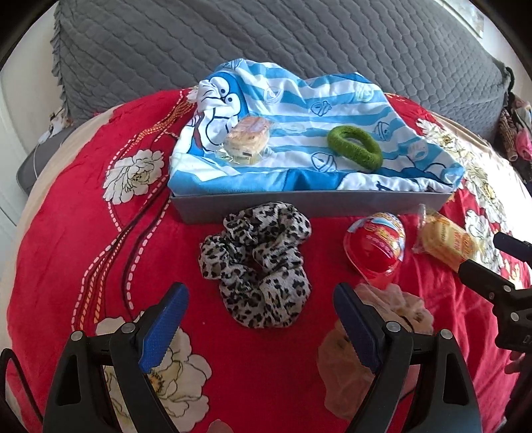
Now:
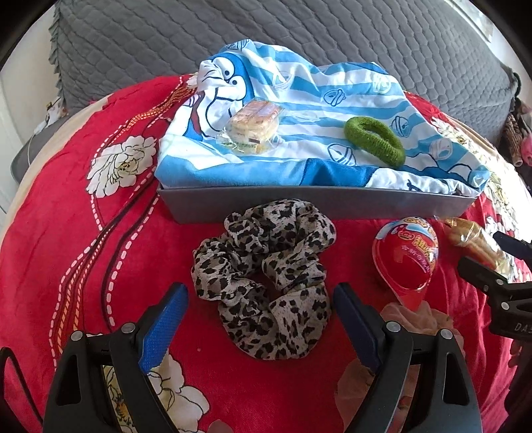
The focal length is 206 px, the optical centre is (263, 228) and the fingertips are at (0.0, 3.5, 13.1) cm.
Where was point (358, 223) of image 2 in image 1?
[334, 220]
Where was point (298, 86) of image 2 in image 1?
[288, 99]
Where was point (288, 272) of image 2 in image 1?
[272, 257]
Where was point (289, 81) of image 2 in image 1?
[279, 95]
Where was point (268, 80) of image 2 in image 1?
[259, 96]
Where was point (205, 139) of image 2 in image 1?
[206, 154]
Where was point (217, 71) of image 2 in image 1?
[214, 91]
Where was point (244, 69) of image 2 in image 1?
[238, 86]
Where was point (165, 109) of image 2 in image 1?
[169, 124]
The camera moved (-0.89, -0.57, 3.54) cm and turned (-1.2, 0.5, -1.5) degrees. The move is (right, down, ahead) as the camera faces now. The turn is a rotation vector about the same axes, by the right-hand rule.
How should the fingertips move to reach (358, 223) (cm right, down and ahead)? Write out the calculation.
Match in image 1: (334, 220)
Lens distortion: too large to triangulate
Depth ≈ 15.1 cm
Right of the camera ≈ 7.6 cm
Down from the camera ≈ -0.3 cm
Offset = (right, down, depth) - fingertips = (7.6, -0.3, 15.1) - (0.0, 3.5, 13.1) = (7.6, -3.8, 2.0) cm
Is that point where the fingertips would close? no
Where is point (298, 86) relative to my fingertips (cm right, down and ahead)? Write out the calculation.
Match in image 1: (288, 99)
Lens distortion: too large to triangulate
Depth ≈ 23.7 cm
Right of the camera ≈ 5.0 cm
Down from the camera ≈ -20.0 cm
Offset = (right, down, depth) - fingertips = (5.0, -20.0, 23.7) - (0.0, 3.5, 13.1) = (5.0, -23.5, 10.6) cm
Is that point where the fingertips would close? no
